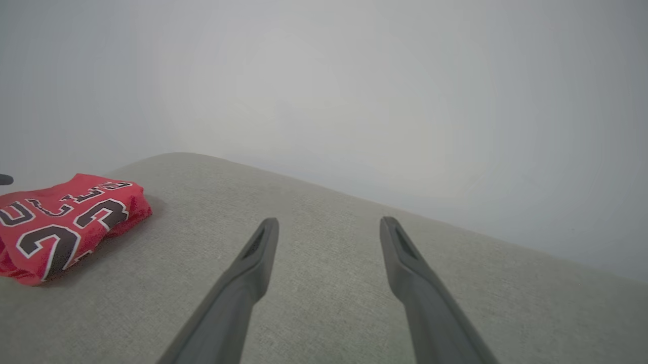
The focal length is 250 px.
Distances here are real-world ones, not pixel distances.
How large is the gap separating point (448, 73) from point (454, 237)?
8.70 inches

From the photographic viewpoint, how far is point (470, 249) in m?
0.278

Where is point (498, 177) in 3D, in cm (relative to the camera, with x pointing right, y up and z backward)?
(26.0, 0.4, -36.5)

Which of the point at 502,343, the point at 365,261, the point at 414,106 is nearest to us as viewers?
the point at 502,343

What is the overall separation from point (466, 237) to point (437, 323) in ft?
0.894

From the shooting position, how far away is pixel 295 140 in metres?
0.513

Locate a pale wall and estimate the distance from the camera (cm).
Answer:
(354, 76), 40.1 cm

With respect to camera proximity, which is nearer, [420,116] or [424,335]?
[424,335]

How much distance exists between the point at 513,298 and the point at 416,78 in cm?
29.4

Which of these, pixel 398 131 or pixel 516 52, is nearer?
pixel 516 52

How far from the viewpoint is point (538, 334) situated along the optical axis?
196 mm

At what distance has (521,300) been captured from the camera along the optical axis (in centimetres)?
22.2

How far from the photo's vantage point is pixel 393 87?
1.254 feet

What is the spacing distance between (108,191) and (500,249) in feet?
1.451

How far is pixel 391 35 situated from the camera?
1.154ft

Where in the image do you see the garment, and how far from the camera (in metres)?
(66, 218), 0.235 metres

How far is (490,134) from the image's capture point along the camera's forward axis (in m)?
0.346

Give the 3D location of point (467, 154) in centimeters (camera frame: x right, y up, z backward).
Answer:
(21.6, 3.8, -37.2)

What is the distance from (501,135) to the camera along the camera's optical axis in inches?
13.41
